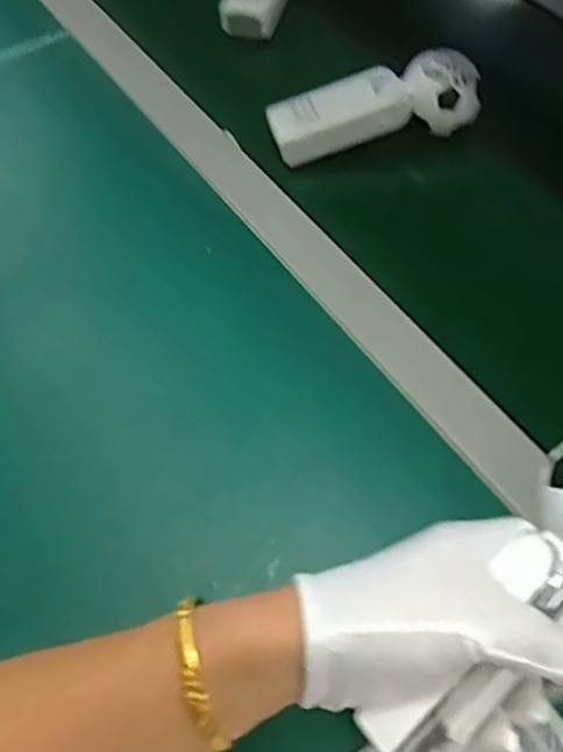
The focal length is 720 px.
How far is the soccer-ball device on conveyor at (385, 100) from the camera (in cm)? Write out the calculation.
Opposite edges: (274, 140), (480, 74)
Actual size ~ 17.0 cm
Size in pixels = sqrt((480 - 274)**2 + (140 - 74)**2) = 216 px
Depth = focal length * actual size / size in pixels = 720 * 17.0 / 216 = 56.7 cm
